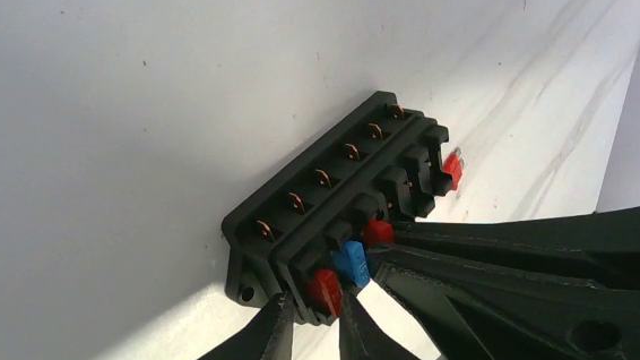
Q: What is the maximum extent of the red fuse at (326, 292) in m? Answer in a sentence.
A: It's 0.016 metres long.
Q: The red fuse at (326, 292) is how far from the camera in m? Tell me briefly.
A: About 0.143 metres.
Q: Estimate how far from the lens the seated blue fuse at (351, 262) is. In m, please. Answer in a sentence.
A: I'd estimate 0.148 metres.
